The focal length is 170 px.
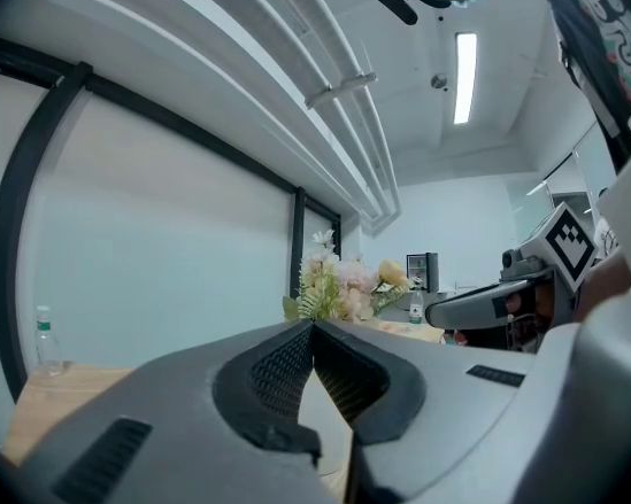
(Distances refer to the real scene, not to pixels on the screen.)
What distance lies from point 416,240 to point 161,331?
3314 mm

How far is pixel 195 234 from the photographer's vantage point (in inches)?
32.31

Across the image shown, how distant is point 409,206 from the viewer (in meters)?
2.863

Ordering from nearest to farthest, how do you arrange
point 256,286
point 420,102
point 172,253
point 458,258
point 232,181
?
point 172,253, point 232,181, point 256,286, point 420,102, point 458,258

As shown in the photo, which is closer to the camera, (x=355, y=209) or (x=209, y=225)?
(x=209, y=225)

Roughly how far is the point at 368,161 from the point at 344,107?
1101mm

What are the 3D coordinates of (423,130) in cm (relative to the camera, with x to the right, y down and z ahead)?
(192.6, -211.4, 234.5)

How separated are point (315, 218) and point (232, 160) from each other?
109.5 centimetres

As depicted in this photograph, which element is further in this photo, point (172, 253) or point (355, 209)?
point (355, 209)

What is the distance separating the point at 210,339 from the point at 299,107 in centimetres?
150.8

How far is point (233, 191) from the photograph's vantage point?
1023 millimetres

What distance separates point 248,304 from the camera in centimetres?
113.2

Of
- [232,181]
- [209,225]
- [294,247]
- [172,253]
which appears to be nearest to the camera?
[172,253]

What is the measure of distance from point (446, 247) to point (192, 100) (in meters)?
3.455

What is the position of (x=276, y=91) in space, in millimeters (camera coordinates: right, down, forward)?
(-224, -918, 743)

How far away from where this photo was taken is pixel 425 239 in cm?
268.1

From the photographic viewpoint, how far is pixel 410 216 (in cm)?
284.2

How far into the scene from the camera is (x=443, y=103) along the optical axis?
1716mm

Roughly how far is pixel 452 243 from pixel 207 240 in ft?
10.748

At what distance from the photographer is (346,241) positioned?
7.448 feet

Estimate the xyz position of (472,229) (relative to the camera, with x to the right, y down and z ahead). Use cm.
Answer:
(260.9, -33.2, 228.6)

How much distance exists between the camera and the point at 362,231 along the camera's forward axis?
7.877 ft

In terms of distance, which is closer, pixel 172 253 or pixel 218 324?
pixel 172 253
